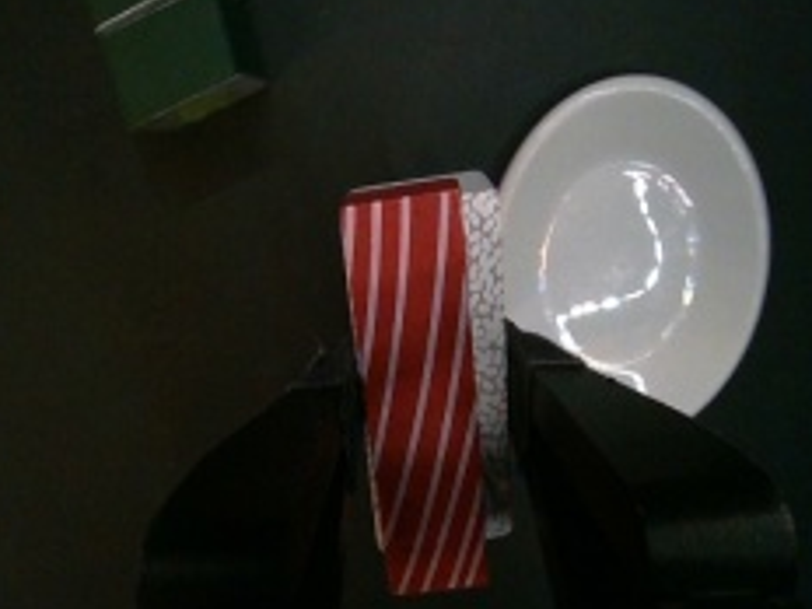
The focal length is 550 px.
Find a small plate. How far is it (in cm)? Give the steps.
Position in the image: (638, 225)
Edges: (512, 164), (765, 290)
Apparent span = √((765 − 512)² + (290 − 164)²) = 283 px
Actual span ≈ 12.2 cm
Depth = focal length × actual span ÷ apparent span = 550 × 12.2 ÷ 283 = 23.7 cm
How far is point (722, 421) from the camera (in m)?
0.255
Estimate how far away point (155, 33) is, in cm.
20.3
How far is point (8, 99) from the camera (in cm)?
24.8
